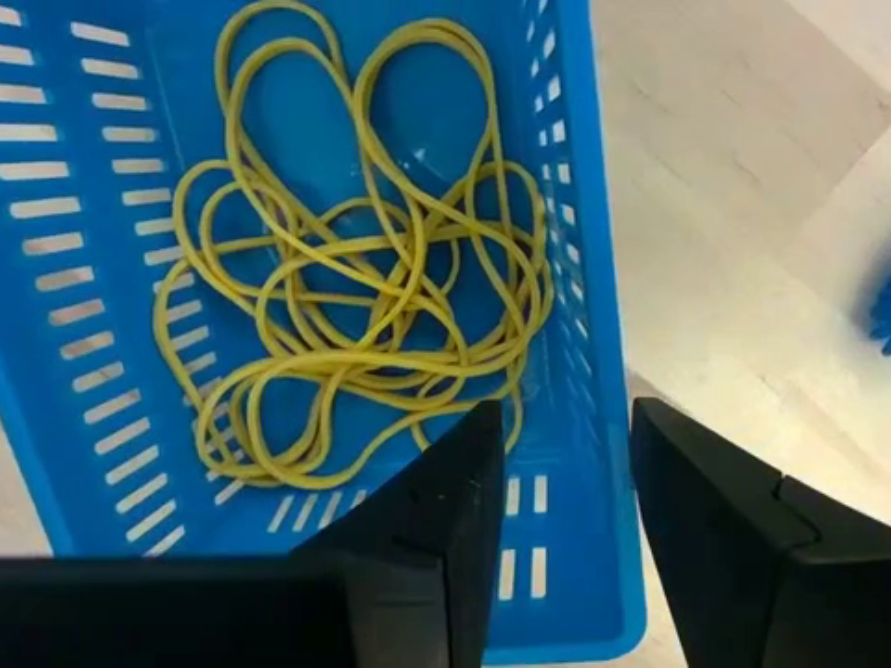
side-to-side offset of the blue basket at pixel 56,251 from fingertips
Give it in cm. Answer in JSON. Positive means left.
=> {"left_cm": 10.3}
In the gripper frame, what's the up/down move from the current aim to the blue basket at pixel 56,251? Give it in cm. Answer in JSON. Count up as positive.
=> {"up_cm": 2.8}
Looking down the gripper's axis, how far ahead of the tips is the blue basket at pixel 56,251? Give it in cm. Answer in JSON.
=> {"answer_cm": 2.1}
